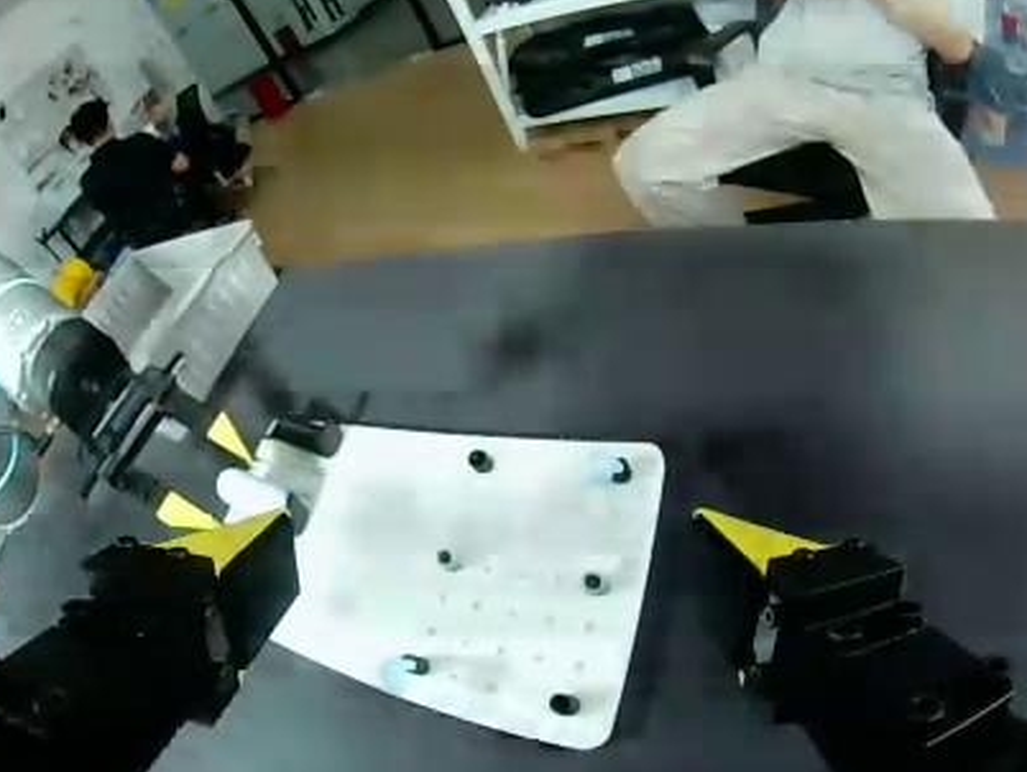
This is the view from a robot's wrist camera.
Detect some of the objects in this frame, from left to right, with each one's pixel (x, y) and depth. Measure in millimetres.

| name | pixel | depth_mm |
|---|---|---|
| white plastic crate | [197, 297] | 463 |
| black chair | [213, 146] | 3022 |
| white perforated board | [494, 584] | 256 |
| black case | [558, 70] | 1802 |
| cardboard box | [599, 134] | 1926 |
| white metal shelf | [660, 95] | 1746 |

